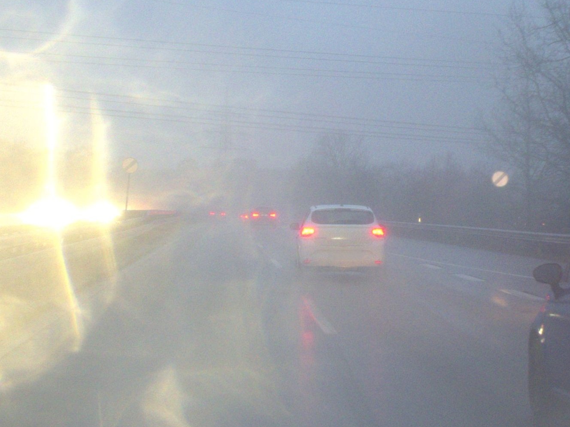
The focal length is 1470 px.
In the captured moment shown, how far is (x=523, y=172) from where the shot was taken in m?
54.2

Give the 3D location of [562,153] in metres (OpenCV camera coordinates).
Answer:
(10.12, -2.17, 53.85)

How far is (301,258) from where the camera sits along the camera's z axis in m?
27.4

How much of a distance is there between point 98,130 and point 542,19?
54.6 ft

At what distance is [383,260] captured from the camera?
2724cm

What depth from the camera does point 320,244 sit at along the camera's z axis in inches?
1076

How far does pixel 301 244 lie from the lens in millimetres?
27284

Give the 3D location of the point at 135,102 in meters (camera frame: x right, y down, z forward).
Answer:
(-5.41, -4.01, 53.27)

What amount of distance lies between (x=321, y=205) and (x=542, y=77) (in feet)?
93.4

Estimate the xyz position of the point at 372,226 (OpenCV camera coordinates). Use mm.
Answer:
(1620, 241, 27256)

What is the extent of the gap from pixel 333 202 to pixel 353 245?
2.91 ft

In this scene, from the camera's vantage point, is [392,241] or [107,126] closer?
[392,241]

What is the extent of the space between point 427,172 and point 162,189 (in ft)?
32.1

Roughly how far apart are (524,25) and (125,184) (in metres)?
15.6

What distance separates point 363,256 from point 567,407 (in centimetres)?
2036

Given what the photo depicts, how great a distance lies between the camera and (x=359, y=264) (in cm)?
2725

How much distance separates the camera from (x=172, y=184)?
176 feet

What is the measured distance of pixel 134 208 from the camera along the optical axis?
2099 inches

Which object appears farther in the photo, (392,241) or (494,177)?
(494,177)

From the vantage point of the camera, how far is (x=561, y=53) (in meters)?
53.6

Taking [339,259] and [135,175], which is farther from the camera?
[135,175]
